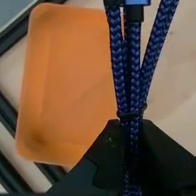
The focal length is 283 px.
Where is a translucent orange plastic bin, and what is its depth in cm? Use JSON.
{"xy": [65, 85], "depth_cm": 39.1}
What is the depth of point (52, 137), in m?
0.39
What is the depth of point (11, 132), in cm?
38.2
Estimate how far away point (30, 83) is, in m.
0.35
